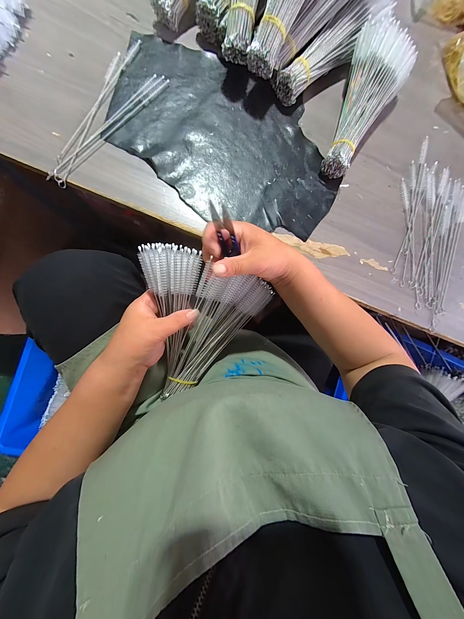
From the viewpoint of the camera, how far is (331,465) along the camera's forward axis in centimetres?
15.6

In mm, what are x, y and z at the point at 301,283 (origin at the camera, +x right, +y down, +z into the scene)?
(92, -34, 276)

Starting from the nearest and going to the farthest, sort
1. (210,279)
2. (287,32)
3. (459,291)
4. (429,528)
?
1. (429,528)
2. (210,279)
3. (287,32)
4. (459,291)

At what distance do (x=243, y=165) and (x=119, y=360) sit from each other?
34.9 cm

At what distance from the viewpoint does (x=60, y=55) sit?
32.1 centimetres

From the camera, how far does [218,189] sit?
1.113 feet

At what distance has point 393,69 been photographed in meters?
0.334

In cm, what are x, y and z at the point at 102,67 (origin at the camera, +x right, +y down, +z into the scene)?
(-20.1, -37.6, 32.5)

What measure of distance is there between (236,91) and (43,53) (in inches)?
11.66

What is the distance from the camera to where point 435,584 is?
0.116m

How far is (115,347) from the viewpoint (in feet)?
0.804

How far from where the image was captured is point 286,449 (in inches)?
6.33

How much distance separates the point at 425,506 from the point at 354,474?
43mm

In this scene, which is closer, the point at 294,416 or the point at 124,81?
the point at 294,416

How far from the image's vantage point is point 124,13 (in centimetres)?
33.9

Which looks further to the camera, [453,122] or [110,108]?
[453,122]

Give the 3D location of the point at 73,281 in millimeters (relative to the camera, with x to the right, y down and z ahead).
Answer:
(-196, -35, 258)

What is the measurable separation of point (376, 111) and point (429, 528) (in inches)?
20.47

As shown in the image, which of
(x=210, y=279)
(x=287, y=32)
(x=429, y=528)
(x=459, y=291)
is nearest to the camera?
(x=429, y=528)

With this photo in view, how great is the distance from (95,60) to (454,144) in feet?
2.121

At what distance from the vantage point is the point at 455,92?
40.0 cm

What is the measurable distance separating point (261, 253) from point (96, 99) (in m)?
0.360

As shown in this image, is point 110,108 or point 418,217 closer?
point 110,108
